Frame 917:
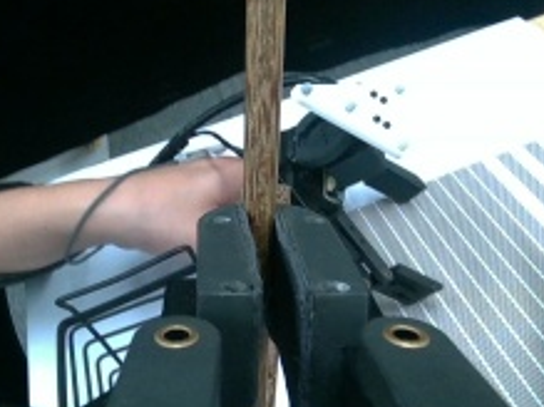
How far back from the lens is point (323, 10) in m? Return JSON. {"estimate_m": 1.25}
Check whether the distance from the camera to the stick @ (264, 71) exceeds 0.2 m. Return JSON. {"estimate": false}
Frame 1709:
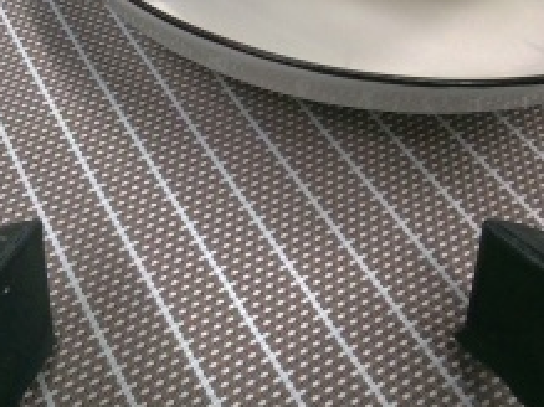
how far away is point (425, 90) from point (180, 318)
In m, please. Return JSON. {"estimate_m": 0.06}
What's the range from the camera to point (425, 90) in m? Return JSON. {"estimate_m": 0.09}
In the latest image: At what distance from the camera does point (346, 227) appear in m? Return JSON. {"estimate_m": 0.11}
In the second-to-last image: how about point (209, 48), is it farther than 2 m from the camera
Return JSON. {"estimate": false}
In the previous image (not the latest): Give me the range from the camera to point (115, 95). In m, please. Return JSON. {"estimate_m": 1.26}
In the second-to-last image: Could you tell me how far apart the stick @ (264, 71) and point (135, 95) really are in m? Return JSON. {"estimate_m": 1.27}
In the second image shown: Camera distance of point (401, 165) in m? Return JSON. {"estimate_m": 0.12}
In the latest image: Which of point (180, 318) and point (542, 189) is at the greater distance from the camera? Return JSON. {"estimate": "point (542, 189)"}
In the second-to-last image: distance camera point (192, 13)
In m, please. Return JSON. {"estimate_m": 1.21}
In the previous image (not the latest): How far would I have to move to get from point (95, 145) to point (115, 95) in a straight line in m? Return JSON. {"estimate_m": 0.25}
